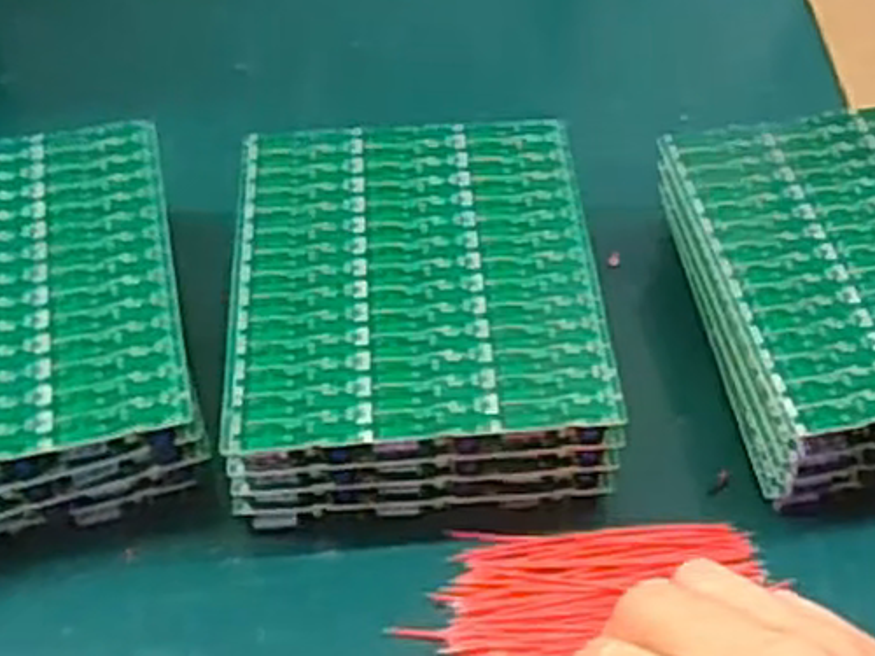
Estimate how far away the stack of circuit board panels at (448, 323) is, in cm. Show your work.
Edge pixels: (421, 125), (421, 515)
Physical size ≈ 14.3 cm
Size in pixels = 515 - 125 = 390 px
Focal length ≈ 1220 px
Distance from the camera = focal length × physical size / size in pixels = 1220 × 14.3 / 390 = 44.7 cm
